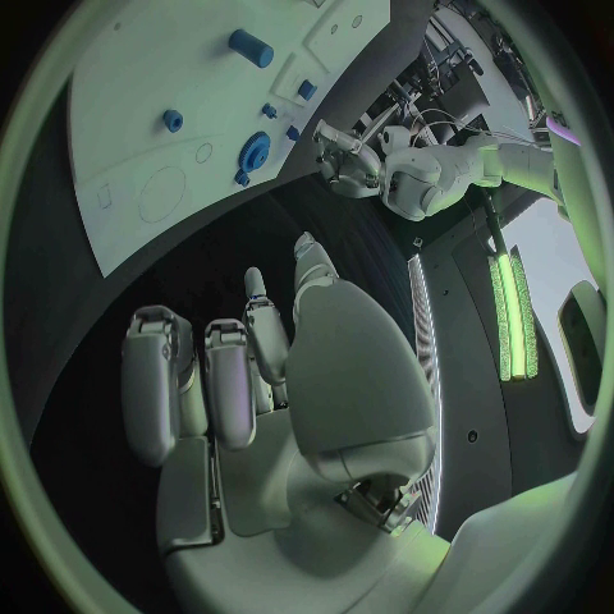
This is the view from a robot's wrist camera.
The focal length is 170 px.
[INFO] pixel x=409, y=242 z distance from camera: 243 centimetres.
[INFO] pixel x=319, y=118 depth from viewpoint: 31 centimetres.
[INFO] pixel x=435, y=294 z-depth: 177 centimetres.
